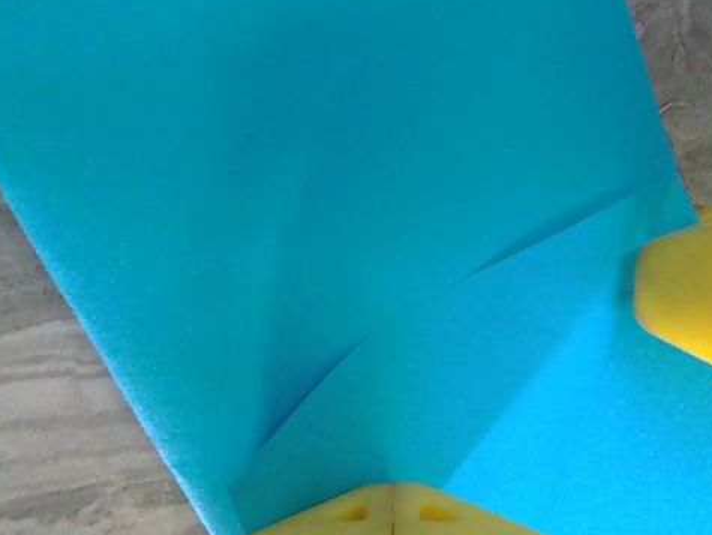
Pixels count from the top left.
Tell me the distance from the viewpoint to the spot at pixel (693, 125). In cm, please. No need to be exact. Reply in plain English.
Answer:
Seen from the camera, the spot at pixel (693, 125) lies at a depth of 12 cm.
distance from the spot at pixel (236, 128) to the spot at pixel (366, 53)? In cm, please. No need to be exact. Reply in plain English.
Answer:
The straight-line distance between the spot at pixel (236, 128) and the spot at pixel (366, 53) is 2 cm.
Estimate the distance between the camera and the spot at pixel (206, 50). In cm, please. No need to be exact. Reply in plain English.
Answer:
Along the camera's viewing axis, the spot at pixel (206, 50) is 7 cm out.
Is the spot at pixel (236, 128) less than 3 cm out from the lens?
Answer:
No
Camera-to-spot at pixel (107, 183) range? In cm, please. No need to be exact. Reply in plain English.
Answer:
From where the picture was taken, the spot at pixel (107, 183) is about 7 cm away.
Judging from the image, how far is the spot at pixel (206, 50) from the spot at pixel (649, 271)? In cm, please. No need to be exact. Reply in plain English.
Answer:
Straight-line distance, the spot at pixel (206, 50) to the spot at pixel (649, 271): 8 cm.
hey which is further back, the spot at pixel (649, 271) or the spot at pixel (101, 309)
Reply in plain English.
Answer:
Of the pair the spot at pixel (649, 271) and the spot at pixel (101, 309), the one farther out is the spot at pixel (649, 271).
